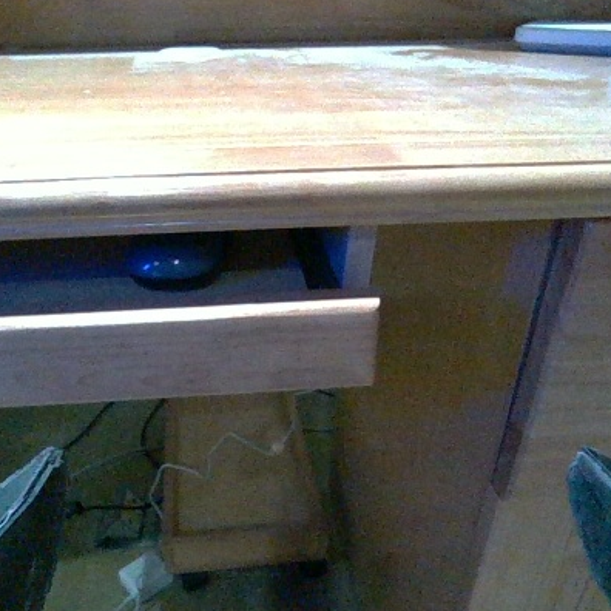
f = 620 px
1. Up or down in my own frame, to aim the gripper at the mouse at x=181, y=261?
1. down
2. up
1
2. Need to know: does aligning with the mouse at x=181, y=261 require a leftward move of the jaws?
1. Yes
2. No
1
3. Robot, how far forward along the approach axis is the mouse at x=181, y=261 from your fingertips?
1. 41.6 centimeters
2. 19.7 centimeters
2
